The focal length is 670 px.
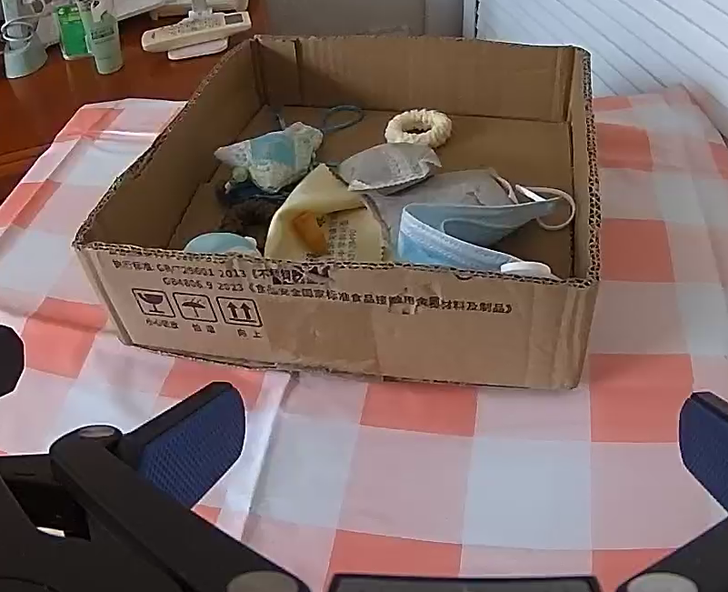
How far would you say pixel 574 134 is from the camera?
0.439 meters

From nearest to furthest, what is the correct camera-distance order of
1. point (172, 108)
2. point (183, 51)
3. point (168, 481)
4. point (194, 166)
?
point (168, 481) < point (194, 166) < point (172, 108) < point (183, 51)

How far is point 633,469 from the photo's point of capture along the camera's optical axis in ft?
0.962

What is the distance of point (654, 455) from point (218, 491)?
0.207 metres

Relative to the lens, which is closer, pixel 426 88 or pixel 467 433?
pixel 467 433

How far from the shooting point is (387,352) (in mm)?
325

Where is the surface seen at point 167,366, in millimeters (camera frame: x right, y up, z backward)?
(-110, -40, -367)

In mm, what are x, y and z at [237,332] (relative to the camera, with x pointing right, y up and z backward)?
(-64, -19, -338)

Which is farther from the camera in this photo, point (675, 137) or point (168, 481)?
point (675, 137)

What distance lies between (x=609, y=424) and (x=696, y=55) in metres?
0.369

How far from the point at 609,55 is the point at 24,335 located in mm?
609

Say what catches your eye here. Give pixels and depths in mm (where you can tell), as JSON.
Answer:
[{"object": "cream scrunchie", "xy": [420, 129]}, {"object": "blue face mask", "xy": [438, 241], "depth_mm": 319}, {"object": "cardboard box", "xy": [352, 323], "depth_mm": 315}]

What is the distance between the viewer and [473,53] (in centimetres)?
46.1

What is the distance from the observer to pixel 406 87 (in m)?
0.492

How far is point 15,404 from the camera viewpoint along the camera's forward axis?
354mm

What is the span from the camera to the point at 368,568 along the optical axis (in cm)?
27.9

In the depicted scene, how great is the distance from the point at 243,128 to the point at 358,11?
659 mm

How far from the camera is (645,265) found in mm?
384
